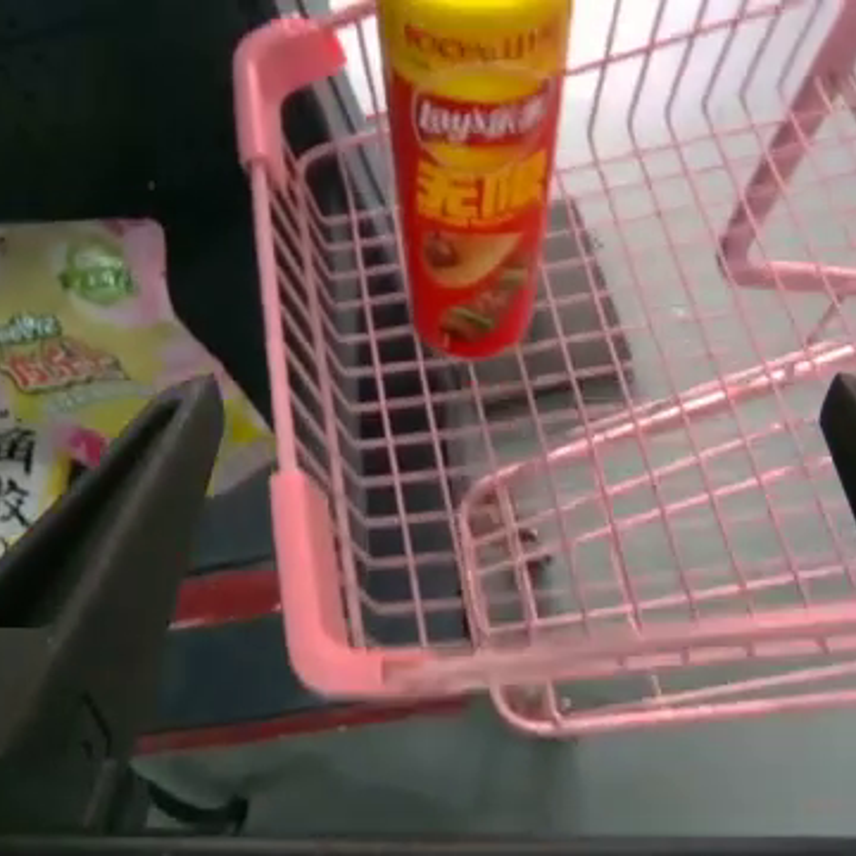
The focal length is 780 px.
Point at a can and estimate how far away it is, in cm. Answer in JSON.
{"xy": [474, 51], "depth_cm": 25.2}
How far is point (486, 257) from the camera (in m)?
0.343
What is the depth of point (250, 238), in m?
0.596
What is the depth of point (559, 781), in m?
0.878
